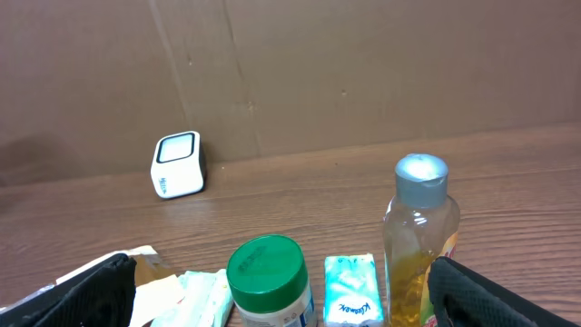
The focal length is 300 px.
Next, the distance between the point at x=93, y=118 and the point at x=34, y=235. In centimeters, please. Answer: Around 27.6 cm.
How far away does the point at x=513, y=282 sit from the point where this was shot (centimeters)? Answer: Around 27.2 cm.
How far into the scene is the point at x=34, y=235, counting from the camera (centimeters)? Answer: Around 52.3 cm.
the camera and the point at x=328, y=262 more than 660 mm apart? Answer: No.
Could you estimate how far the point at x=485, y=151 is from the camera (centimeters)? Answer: Around 50.1 cm.
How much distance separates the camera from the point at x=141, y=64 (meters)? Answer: Around 0.599 m.
